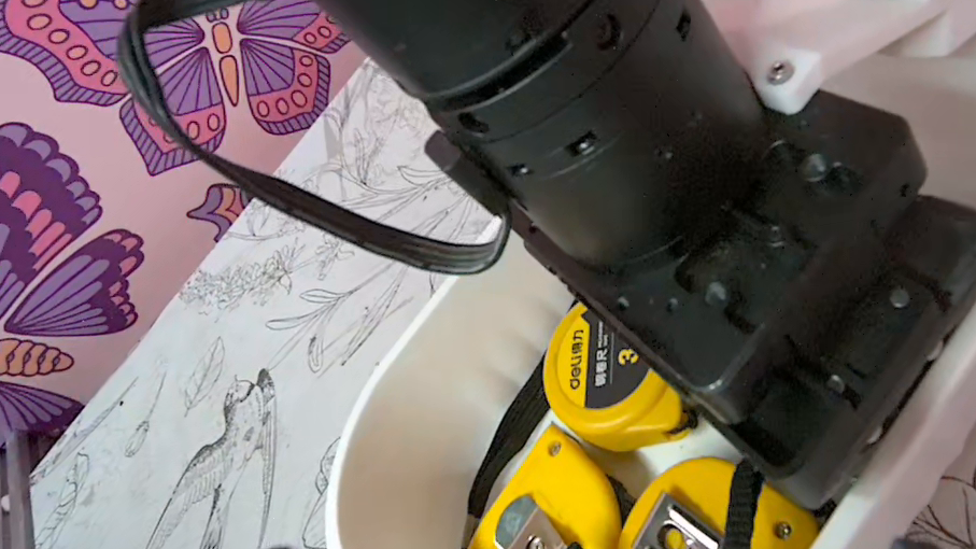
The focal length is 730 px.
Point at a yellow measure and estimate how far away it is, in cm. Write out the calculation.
Position in the image: (624, 410)
Edge pixels: (552, 340), (655, 443)
Size in the image = √((655 − 552)² + (443 − 340)²) = 146 px
Physical size ≈ 5.1 cm
Depth = focal length × physical size ÷ size in the image = 730 × 5.1 ÷ 146 = 25.5 cm
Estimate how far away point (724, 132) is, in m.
0.130
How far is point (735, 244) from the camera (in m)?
0.137
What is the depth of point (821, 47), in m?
0.142
